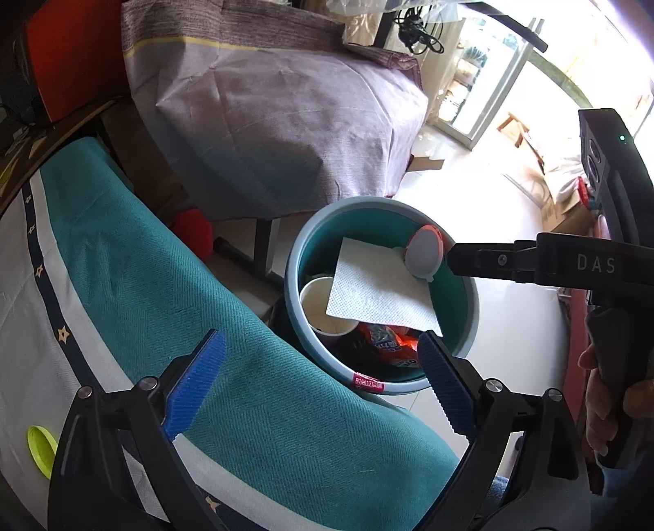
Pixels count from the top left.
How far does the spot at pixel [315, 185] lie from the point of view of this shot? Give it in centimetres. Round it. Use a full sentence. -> Relative to the camera, the spot at pixel [315, 185] sits at a depth of 30 centimetres.
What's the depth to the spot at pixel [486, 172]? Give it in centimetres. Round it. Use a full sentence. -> The z-distance from the camera to the spot at pixel [486, 172] is 122 centimetres.
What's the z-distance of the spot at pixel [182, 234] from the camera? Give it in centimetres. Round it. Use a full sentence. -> The spot at pixel [182, 234] is at a depth of 56 centimetres.
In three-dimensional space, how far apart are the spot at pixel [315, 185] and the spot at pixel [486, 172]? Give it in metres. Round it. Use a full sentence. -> Measured in 3D, the distance from the spot at pixel [315, 185] to the spot at pixel [486, 172] is 1.45 metres.
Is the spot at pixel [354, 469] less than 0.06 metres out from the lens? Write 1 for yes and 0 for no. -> 0
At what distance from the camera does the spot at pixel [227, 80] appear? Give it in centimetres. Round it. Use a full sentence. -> Measured from the camera, the spot at pixel [227, 80] is 31 centimetres away.
